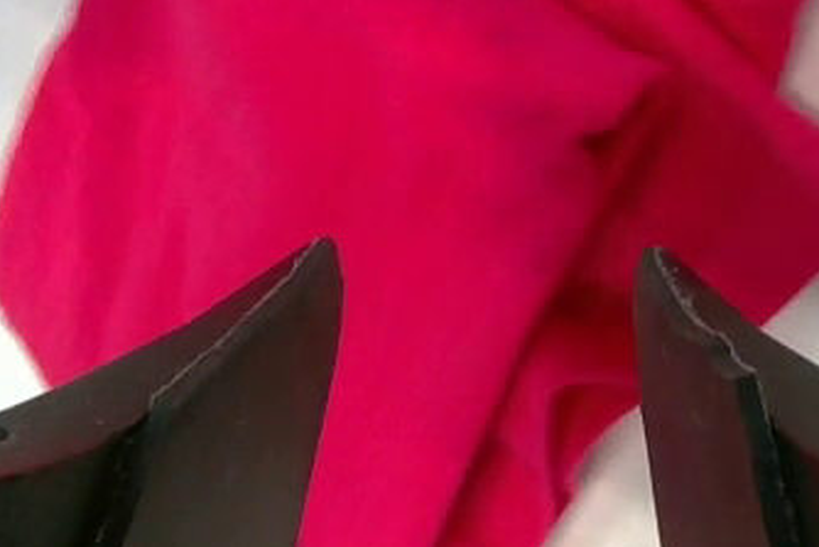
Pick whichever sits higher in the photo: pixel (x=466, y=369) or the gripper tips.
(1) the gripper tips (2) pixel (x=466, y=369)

(1)

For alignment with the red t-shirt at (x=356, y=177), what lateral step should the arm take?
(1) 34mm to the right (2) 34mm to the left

(2)

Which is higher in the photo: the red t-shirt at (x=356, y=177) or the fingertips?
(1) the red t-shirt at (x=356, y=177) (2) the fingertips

(1)

